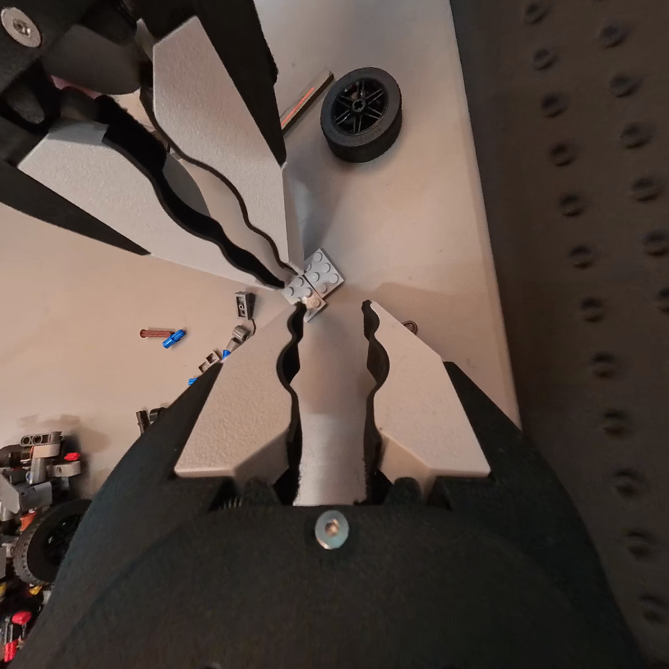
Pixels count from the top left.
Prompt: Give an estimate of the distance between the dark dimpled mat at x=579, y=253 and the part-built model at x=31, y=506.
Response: about 12.8 inches

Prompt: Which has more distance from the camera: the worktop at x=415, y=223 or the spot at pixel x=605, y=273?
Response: the worktop at x=415, y=223

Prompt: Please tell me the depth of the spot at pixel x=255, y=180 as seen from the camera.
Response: about 4.0 inches

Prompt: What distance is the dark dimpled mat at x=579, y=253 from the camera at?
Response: about 4.4 inches

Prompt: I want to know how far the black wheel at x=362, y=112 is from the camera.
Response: about 5.7 inches

